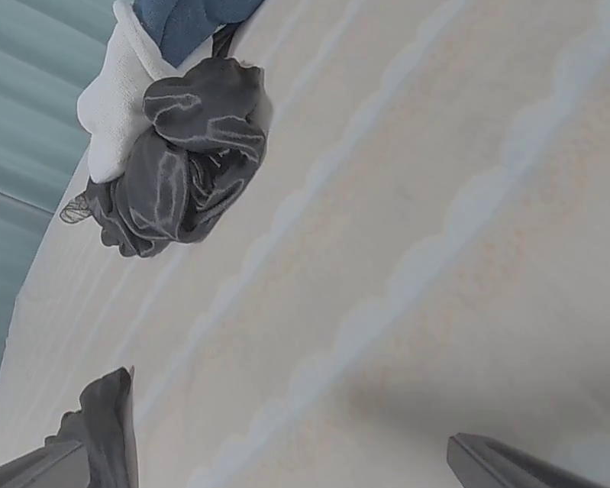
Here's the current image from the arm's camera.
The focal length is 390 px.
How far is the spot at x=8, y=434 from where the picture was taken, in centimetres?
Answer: 63.1 cm
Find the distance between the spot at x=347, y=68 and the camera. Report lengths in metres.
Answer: 0.204 m
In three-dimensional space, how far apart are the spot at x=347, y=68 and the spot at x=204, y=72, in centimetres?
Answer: 13.1 cm
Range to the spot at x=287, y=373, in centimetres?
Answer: 15.6 cm
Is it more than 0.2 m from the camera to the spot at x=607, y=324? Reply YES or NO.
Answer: NO
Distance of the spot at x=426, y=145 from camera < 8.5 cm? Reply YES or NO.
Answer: NO
